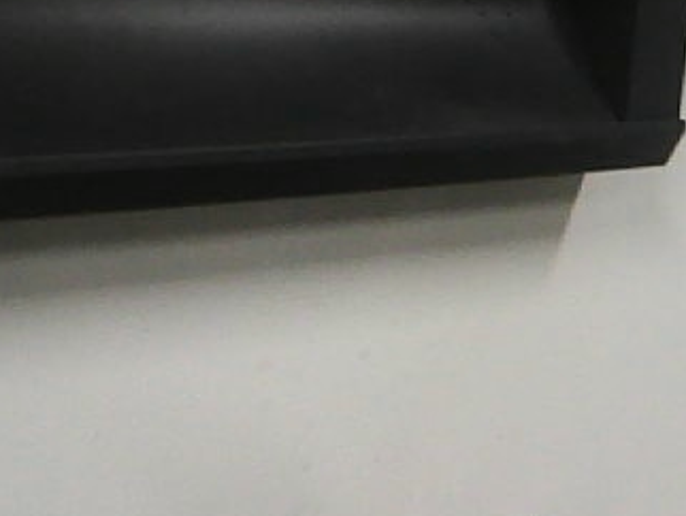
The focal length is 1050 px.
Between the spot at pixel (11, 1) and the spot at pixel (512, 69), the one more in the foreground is the spot at pixel (11, 1).
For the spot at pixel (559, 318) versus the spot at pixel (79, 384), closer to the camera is the spot at pixel (79, 384).
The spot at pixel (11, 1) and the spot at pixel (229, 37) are 3.0 in apart.
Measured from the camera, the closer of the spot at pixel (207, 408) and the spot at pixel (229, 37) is the spot at pixel (229, 37).
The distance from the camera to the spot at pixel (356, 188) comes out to 17.1 in.
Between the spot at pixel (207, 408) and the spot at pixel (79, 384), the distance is 2.3 in.
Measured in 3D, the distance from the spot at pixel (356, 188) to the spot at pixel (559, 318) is 7.2 in.
